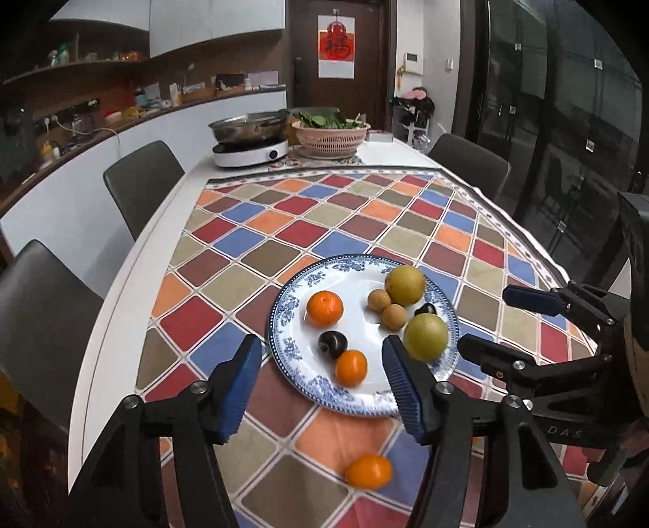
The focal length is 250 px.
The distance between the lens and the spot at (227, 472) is 6.2 inches.
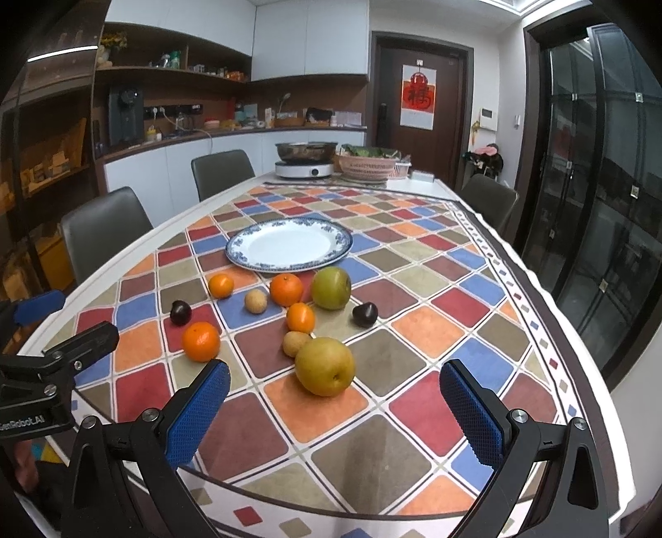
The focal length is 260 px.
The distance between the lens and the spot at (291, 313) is 10.1 inches.
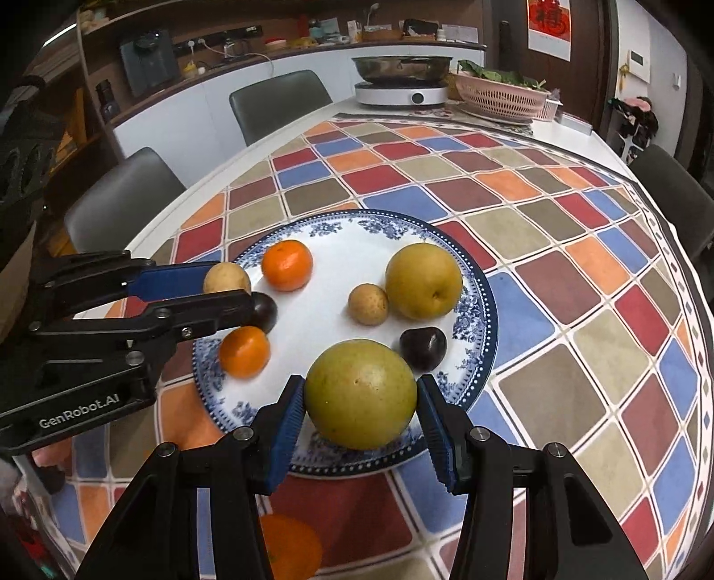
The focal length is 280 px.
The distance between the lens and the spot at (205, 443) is 5.7 inches.
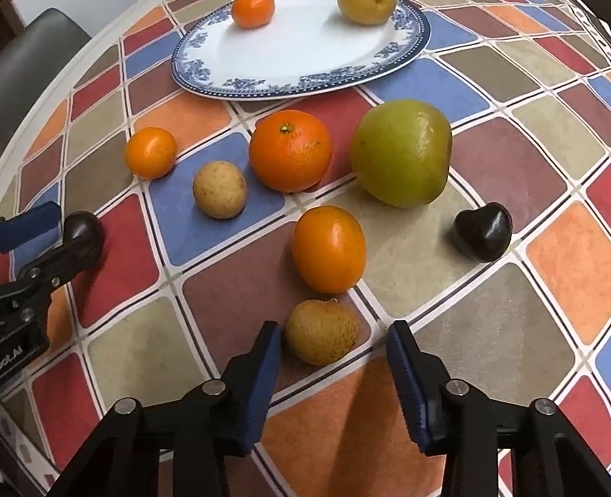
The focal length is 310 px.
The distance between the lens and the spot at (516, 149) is 5.9 inches.
